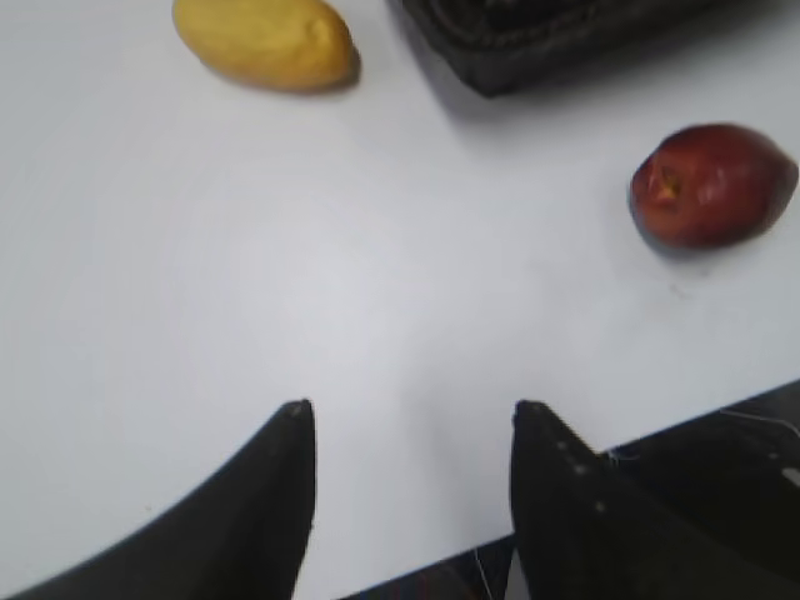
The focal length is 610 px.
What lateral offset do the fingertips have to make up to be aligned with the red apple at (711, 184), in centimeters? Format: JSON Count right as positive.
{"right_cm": 16.5}
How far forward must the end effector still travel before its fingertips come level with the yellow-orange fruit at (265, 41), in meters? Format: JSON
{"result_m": 0.314}
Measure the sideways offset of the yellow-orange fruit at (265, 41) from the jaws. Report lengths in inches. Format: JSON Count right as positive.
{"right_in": -3.5}
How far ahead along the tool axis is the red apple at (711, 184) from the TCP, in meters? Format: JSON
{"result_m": 0.232}
